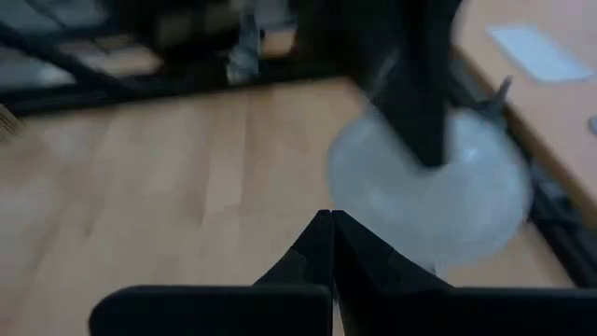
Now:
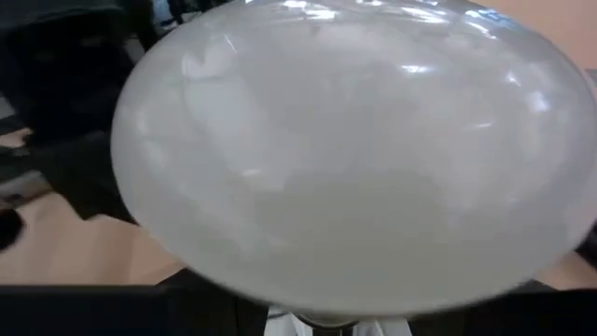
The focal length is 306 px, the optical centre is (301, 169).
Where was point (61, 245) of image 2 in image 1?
[154, 168]
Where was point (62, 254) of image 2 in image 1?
[155, 175]
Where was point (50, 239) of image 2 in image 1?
[145, 160]
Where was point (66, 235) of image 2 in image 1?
[158, 160]
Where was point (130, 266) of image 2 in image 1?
[209, 198]
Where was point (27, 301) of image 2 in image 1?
on the gripper
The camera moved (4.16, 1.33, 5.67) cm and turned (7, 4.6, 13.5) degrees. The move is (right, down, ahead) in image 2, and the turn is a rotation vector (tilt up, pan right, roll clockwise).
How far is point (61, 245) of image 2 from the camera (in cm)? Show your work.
Match in image 1: (154, 168)
Lens distortion: small
Corrected for the turn = (154, 168) rotated by (-7, -4.6, -13.5) degrees = (129, 246)
Disparity in x = 129 - 61 = 68 px
Pixels from centre = 129 - 301 = -172 px
Depth = (focal length · move right - pixels from centre · move ahead) / disparity = (306 · 4.16 - (-172) · 5.67) / 68 = (1272.96 - (-975.24)) / 68 = 2248.2 / 68 = 33.1 cm
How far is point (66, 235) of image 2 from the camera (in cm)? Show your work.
Match in image 1: (158, 160)
Lens distortion: small
Corrected for the turn = (158, 160) rotated by (-7, -4.6, -13.5) degrees = (132, 236)
Disparity in x = 132 - 66 = 66 px
Pixels from centre = 132 - 301 = -169 px
Depth = (focal length · move right - pixels from centre · move ahead) / disparity = (306 · 4.16 - (-169) · 5.67) / 66 = (1272.96 - (-958.23)) / 66 = 2231.19 / 66 = 33.8 cm
